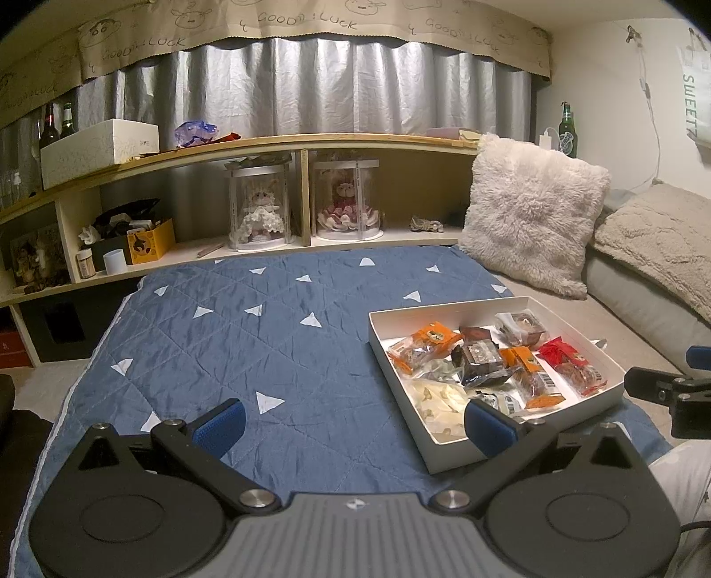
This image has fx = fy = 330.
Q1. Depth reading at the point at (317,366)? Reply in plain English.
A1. About 46.7 cm.

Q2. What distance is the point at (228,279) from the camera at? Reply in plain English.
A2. Maybe 66.0 cm.

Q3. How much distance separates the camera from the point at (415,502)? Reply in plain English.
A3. Somewhere near 6.0 cm.

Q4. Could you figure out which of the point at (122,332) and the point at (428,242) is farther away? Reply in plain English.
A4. The point at (428,242) is further.

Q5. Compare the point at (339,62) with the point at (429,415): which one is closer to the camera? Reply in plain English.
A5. Pretty sure it's the point at (429,415).

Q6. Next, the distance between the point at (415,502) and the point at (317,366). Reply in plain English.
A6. It comes to 41.3 cm.

